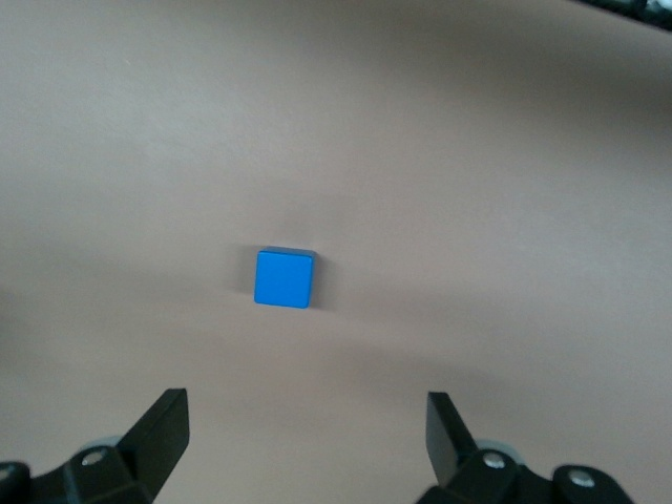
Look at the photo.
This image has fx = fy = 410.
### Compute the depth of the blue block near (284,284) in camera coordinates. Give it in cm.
Roughly 36.8 centimetres.

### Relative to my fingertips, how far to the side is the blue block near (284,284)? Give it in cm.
3.7 centimetres to the left to line up with the blue block near (284,284).

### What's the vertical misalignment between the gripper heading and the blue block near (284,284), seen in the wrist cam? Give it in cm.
Moving 0.8 centimetres up aligns it.

